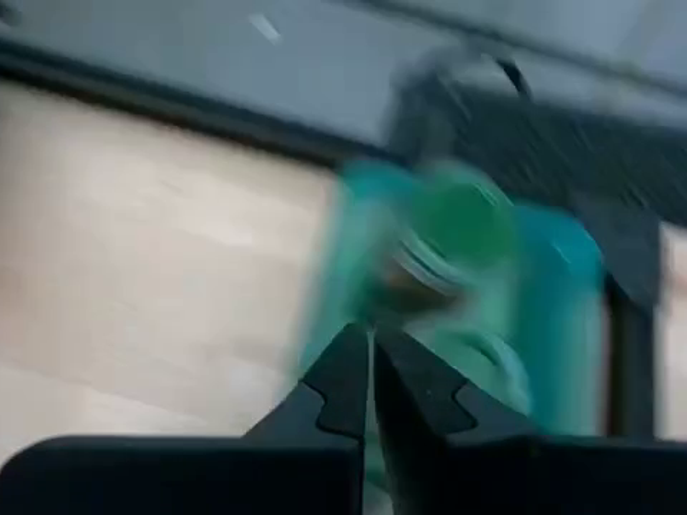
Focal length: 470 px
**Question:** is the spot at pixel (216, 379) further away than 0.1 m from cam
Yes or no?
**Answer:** yes

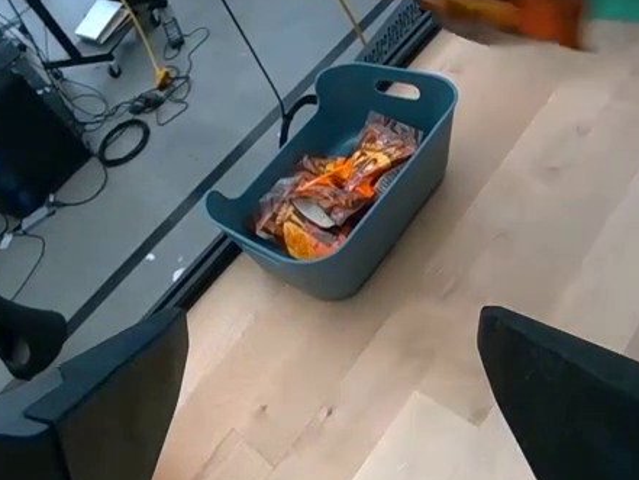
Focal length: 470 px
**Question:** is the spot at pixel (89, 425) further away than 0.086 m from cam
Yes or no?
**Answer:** no

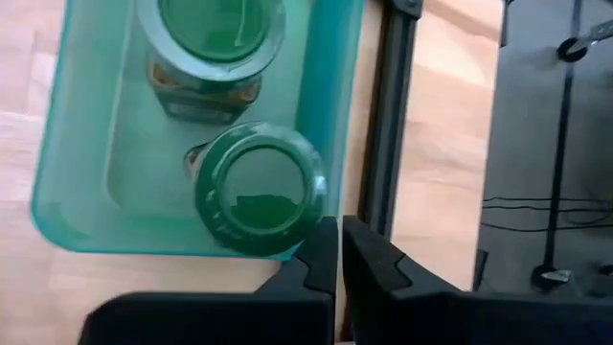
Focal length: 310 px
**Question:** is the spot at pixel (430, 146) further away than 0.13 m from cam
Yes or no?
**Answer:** yes

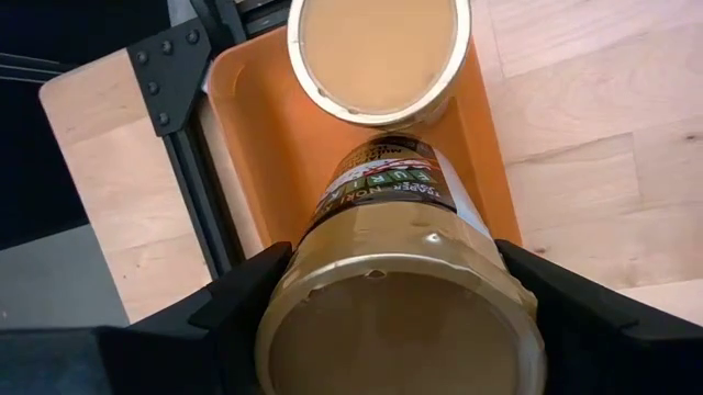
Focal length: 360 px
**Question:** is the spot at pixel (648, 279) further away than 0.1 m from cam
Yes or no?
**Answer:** yes

